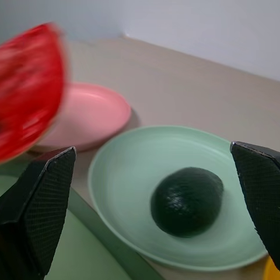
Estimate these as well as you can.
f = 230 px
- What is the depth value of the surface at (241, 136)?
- 34.8 cm
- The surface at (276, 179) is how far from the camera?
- 7.2 cm
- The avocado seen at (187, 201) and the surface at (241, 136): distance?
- 20.3 cm
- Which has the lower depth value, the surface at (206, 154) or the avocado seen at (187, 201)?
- the avocado seen at (187, 201)
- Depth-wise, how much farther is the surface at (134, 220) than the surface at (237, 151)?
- 10.9 cm
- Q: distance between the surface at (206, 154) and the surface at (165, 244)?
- 13.9 cm
